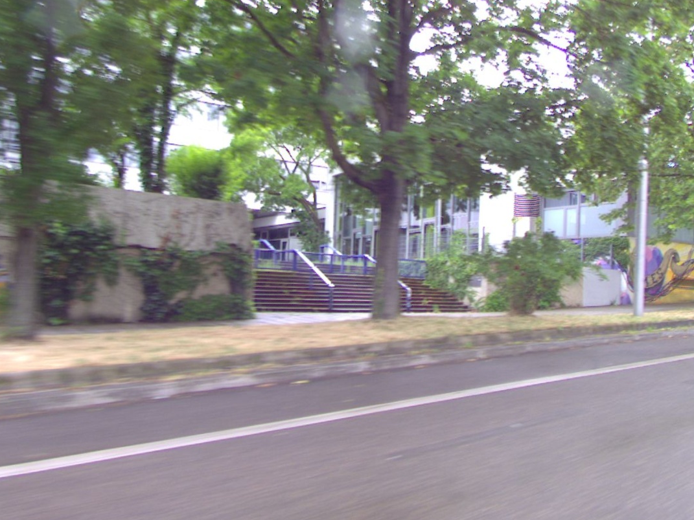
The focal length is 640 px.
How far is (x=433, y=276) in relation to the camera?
95.2 ft

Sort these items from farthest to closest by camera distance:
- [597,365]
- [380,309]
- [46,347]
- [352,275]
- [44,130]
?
[352,275] > [380,309] > [597,365] > [46,347] > [44,130]

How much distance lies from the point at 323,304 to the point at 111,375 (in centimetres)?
1603

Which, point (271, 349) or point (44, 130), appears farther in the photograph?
point (271, 349)

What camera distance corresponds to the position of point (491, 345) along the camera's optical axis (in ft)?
38.2

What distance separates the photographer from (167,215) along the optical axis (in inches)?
718

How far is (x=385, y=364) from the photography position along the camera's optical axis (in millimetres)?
9719

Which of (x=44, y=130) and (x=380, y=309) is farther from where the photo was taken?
(x=380, y=309)

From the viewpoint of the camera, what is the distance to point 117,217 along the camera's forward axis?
17.4 meters

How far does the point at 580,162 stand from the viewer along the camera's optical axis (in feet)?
66.4

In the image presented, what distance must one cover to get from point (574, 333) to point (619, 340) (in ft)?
2.97

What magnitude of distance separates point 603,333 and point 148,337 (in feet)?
32.6

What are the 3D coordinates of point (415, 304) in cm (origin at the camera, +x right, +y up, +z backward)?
(268, -167, -2552)

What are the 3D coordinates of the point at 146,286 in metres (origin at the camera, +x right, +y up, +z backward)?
(-5.51, -0.71, -17.59)

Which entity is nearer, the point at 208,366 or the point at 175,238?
the point at 208,366

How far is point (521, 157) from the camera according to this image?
48.7 feet

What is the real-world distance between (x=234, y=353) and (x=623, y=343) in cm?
878

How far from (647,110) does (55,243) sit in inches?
611

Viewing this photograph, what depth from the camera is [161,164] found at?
20033mm

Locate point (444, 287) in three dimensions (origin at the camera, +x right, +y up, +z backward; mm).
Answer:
(4308, -1153, -28437)

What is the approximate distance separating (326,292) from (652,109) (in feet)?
41.8

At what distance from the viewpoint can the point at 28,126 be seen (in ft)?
29.4

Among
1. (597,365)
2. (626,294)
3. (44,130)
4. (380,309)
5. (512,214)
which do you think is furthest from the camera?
(512,214)
